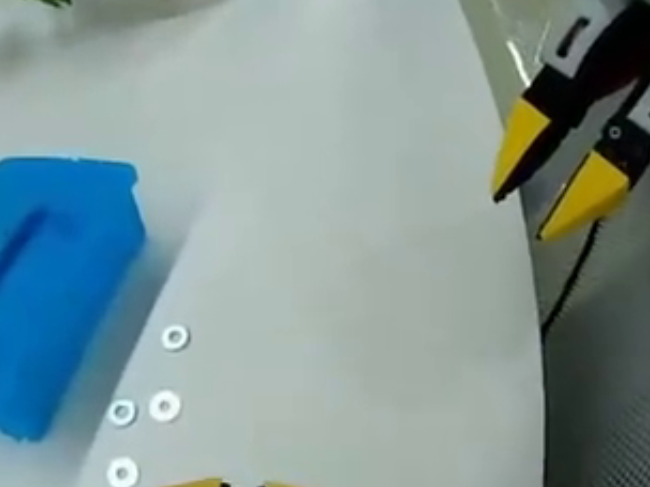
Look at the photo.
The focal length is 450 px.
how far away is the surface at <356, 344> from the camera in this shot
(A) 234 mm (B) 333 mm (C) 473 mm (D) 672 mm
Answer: (A)
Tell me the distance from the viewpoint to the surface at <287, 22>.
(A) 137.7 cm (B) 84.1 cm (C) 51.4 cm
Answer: (C)
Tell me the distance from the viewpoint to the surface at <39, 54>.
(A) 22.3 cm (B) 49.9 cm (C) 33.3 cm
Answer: (B)
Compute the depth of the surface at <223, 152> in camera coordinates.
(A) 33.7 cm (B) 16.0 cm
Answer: (A)
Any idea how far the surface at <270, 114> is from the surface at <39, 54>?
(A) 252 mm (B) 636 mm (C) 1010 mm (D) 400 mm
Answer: (D)
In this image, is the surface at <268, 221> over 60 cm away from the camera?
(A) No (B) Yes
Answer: (A)
